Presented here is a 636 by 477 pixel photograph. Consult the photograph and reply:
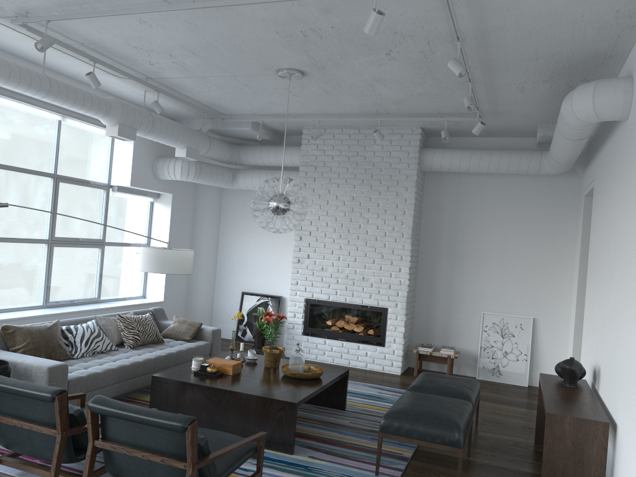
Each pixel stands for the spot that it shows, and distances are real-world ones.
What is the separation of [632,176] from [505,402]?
340 cm

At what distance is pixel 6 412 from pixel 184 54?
3.29 meters

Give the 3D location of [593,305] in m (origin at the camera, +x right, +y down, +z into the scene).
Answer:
(2.53, 0.61, 5.05)

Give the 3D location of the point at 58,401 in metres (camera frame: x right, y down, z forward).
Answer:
(-1.41, 0.89, 2.99)

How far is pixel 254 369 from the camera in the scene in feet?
16.7

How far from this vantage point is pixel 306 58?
4.83 meters

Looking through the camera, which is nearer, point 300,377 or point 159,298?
point 300,377

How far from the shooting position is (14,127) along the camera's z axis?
74.2 ft

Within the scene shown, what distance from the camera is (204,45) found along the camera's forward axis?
4714 millimetres

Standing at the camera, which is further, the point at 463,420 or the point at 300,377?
the point at 300,377

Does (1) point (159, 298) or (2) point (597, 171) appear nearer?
(2) point (597, 171)

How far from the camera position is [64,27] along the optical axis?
14.9 ft

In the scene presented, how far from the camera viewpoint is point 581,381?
186 inches

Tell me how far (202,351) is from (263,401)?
202cm

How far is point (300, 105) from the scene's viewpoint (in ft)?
21.5

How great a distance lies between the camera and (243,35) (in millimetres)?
4406

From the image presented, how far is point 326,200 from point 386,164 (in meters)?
0.96

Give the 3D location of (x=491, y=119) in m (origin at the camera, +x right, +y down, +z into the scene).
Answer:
(2.03, -1.39, 6.45)

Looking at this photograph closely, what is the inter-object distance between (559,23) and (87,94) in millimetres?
4301

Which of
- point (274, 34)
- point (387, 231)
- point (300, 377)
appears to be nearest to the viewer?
point (274, 34)

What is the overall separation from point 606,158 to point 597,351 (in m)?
1.72

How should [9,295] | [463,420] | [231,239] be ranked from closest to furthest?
[463,420] < [231,239] < [9,295]

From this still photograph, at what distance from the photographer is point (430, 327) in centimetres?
760
